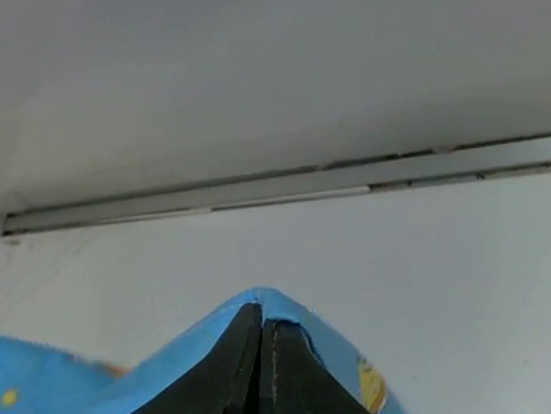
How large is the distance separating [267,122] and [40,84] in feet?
0.598

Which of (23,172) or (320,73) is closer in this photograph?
(320,73)

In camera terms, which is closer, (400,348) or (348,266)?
(400,348)

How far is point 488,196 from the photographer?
503mm

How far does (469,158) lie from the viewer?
52.4 cm

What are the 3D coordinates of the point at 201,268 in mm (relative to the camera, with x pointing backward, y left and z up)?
(-660, 80, -66)

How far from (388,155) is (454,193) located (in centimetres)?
7.1

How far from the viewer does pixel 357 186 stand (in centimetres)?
58.2

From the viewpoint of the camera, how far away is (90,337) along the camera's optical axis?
2.380ft

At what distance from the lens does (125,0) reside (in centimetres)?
37.5

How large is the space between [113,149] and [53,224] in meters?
0.281

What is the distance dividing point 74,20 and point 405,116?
0.821ft

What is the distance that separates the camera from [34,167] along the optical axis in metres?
0.676

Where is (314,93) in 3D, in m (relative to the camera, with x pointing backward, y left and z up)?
(-0.461, -0.029, 0.085)

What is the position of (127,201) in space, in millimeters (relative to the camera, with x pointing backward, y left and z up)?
(-757, 182, 6)

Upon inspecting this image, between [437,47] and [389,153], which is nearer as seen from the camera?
[437,47]

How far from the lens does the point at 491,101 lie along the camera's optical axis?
1.459ft

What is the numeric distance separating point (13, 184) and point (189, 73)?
0.388 meters

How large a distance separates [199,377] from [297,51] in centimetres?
34.3

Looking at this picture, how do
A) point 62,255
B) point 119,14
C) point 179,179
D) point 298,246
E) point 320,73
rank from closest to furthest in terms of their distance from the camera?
point 119,14 → point 320,73 → point 298,246 → point 179,179 → point 62,255

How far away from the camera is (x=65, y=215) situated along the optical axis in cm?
82.2

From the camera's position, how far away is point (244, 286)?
2.031 ft

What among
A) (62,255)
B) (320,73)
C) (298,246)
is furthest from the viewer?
(62,255)
